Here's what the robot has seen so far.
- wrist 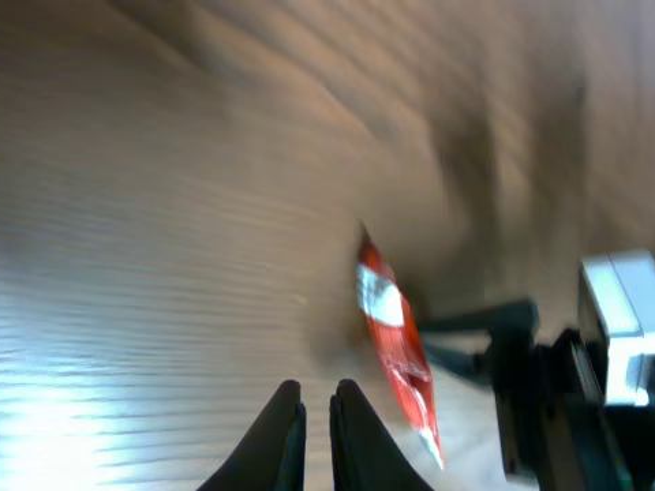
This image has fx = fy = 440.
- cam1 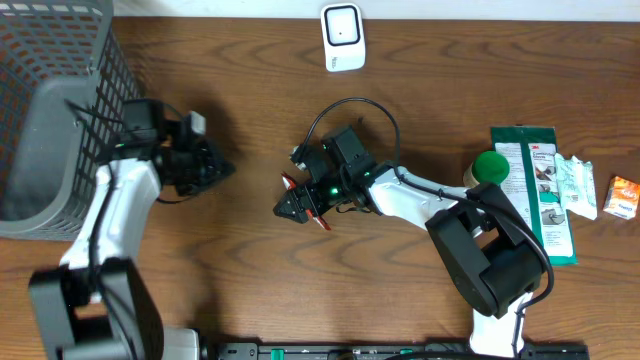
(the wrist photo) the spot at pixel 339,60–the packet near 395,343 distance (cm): 13.9
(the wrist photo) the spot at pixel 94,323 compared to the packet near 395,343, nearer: spot at pixel 94,323
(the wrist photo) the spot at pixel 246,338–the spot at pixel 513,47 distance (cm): 22.4
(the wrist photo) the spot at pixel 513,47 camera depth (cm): 26.2
